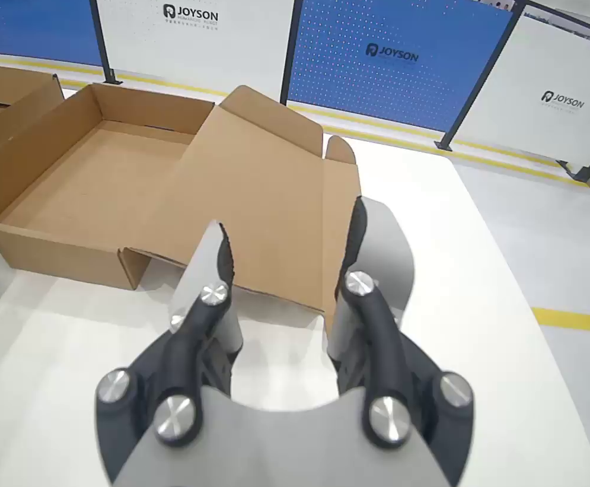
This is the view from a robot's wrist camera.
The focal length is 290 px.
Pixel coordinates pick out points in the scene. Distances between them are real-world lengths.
point (529, 158) distance from point (37, 66):
4.56 m
point (37, 66) depth (from camera):
2.18 m
foreground pick, point (529, 158) vs point (568, 271):
point (568, 271)
point (369, 50) z distance from camera:
2.01 m
point (323, 135) / point (545, 133) distance:
2.93 m
